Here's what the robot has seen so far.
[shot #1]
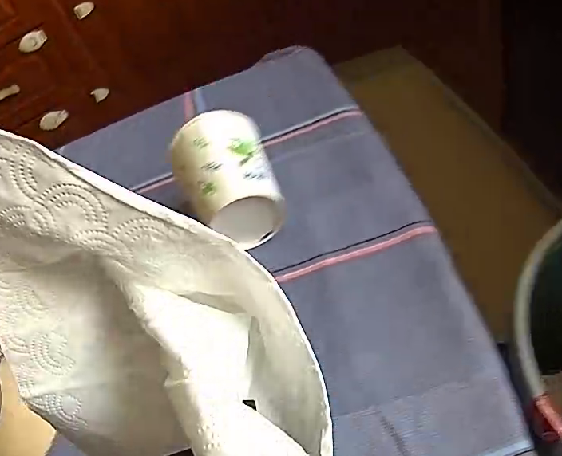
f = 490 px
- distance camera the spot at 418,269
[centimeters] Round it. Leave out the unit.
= 29
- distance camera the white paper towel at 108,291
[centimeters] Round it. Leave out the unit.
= 11
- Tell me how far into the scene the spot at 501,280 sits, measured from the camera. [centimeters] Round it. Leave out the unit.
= 80
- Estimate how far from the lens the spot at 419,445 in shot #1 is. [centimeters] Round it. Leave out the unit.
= 22
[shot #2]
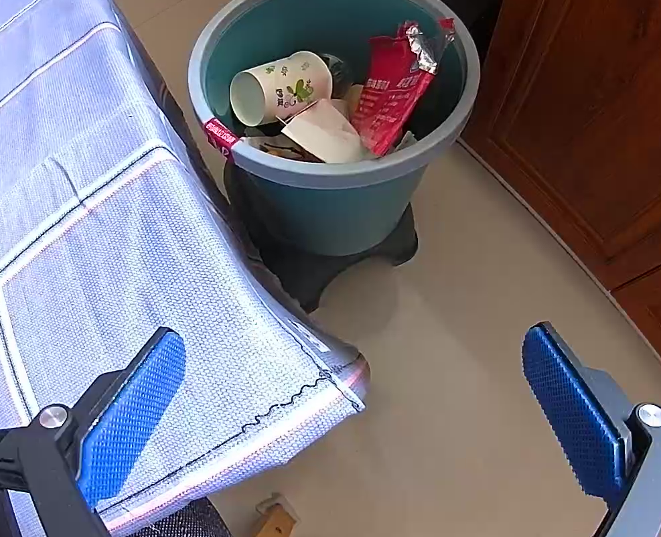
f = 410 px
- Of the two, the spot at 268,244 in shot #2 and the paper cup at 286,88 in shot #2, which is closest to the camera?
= paper cup at 286,88 in shot #2
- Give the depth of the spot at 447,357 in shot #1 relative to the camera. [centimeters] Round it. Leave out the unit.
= 25
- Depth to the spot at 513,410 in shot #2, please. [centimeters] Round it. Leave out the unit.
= 58
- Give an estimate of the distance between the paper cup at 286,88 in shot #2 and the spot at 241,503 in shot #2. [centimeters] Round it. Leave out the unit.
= 59
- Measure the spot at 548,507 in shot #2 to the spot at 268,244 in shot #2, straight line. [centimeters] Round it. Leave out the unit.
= 61
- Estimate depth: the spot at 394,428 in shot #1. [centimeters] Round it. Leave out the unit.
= 23
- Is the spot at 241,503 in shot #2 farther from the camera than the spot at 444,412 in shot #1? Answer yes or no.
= yes
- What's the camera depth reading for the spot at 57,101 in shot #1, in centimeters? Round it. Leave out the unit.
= 117
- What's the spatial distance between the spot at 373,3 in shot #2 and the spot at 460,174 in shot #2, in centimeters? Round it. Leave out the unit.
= 42
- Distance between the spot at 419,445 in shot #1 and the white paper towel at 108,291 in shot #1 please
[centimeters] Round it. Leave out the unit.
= 18
